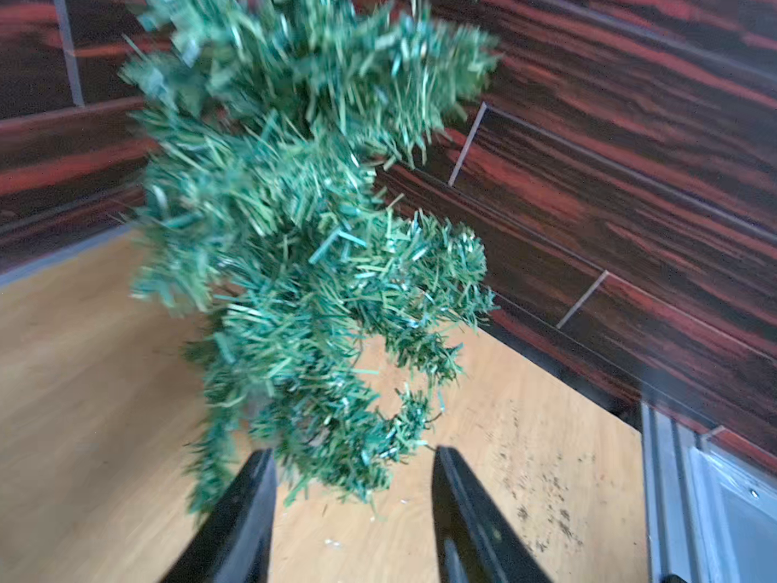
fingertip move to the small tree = left by 1.7 centimeters / up by 7.8 centimeters / forward by 7.4 centimeters
